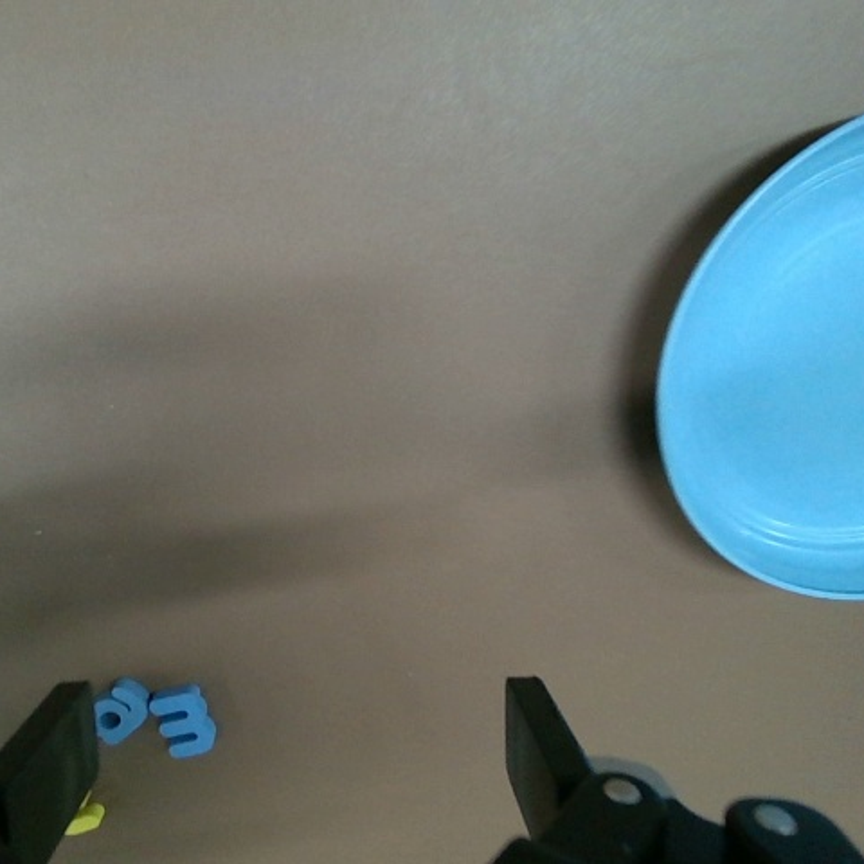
finger alignment to the blue plate at x=789, y=369:
Right: 19.2 cm, up: 7.2 cm
gripper advance to level with the blue plate at x=789, y=369:
12.5 cm
